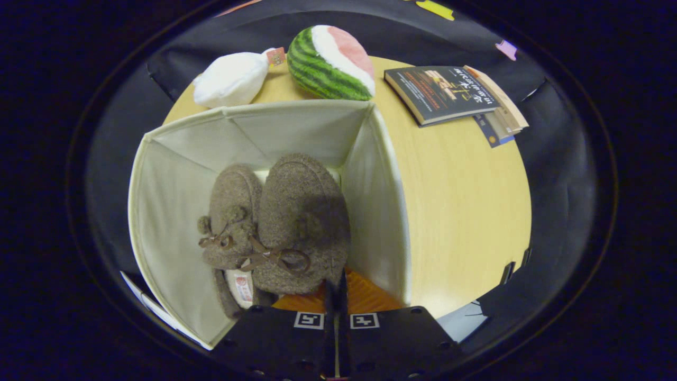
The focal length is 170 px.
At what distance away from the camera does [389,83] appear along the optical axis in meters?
0.312

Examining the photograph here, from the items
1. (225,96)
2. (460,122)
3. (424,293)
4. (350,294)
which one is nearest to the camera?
(350,294)

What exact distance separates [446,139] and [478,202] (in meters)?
0.174

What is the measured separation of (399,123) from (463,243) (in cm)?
29.8

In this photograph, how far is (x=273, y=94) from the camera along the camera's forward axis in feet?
0.871

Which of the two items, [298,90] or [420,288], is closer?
[420,288]

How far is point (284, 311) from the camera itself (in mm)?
61

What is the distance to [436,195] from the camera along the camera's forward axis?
0.271 meters

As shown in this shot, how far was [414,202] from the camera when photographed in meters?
0.263

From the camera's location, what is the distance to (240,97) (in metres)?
0.201

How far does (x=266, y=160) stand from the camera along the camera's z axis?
0.571ft

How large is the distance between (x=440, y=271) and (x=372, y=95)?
1.184 ft

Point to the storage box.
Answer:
(169, 206)

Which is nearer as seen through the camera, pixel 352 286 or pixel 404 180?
pixel 352 286

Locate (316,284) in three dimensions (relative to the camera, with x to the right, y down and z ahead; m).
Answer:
(-0.019, 0.072, 0.100)

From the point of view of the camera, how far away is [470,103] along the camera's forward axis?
0.791ft

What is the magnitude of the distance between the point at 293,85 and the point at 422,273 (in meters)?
0.482

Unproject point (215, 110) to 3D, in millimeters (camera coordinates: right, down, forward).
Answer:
(-85, -63, 74)
